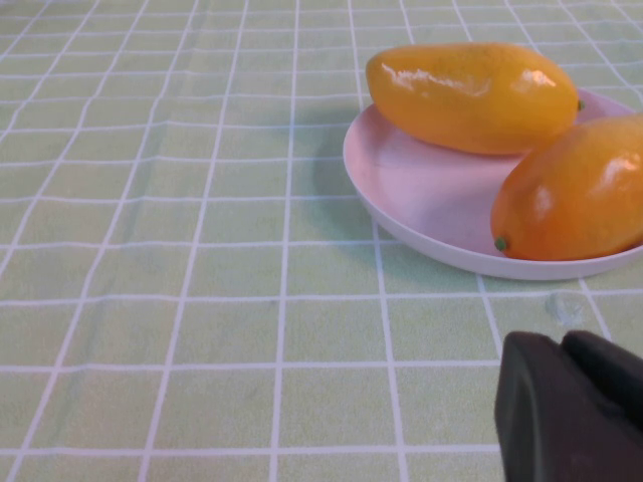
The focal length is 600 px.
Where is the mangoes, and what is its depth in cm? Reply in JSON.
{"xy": [472, 96], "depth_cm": 33.6}
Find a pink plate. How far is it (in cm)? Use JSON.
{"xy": [422, 201], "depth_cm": 34.3}
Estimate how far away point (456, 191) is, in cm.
35.0
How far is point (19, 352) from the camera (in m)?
0.272
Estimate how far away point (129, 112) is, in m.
0.434
